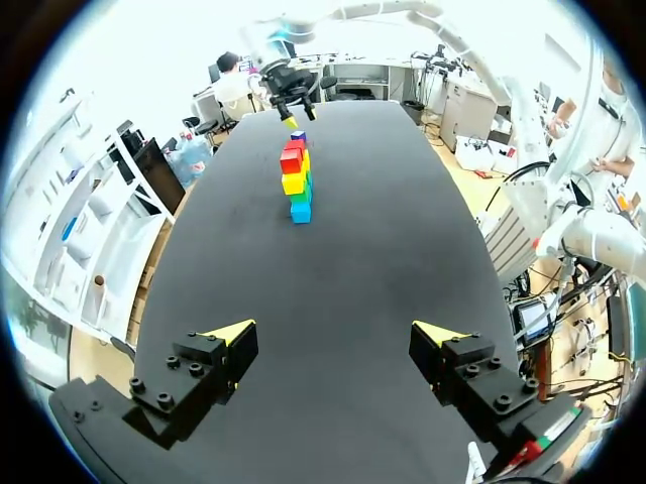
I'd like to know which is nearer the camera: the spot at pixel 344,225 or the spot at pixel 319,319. The spot at pixel 319,319
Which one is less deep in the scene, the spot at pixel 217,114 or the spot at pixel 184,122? The spot at pixel 184,122
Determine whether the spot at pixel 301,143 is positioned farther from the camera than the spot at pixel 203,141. No
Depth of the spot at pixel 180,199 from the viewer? 5.4 feet
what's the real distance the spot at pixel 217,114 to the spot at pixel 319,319 10.8 feet
